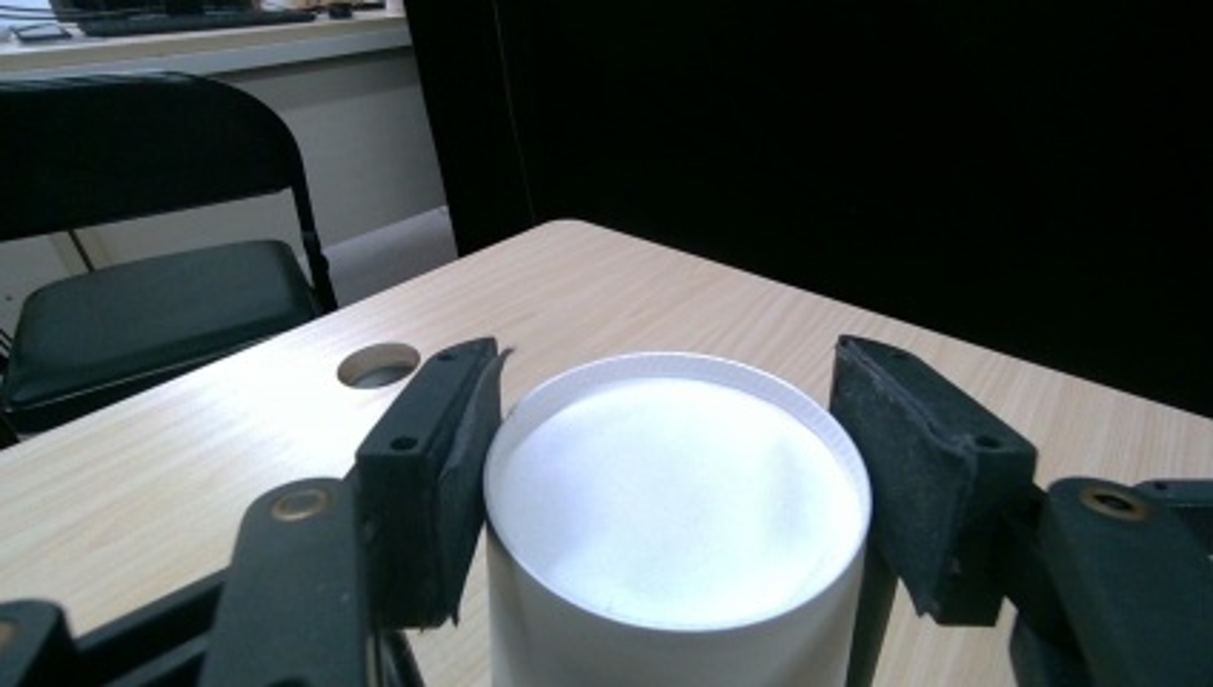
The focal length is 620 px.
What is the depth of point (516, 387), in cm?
36.0
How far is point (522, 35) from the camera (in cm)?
132.5
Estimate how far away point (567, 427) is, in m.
0.096
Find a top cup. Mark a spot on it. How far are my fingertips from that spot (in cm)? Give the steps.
Where the fingertips would meet: at (660, 385), depth ≈ 11.4 cm
Top cup: at (676, 502), depth ≈ 8.5 cm
Ahead = object depth − fingertip depth = 8.5 − 11.4 = -2.9 cm
Right of the fingertips ≈ 0.0 cm
Down from the fingertips ≈ 1.4 cm
Distance = √(ahead² + right² + down²) = √((-2.9)² + 0.0² + 1.4²) = 3.2 cm
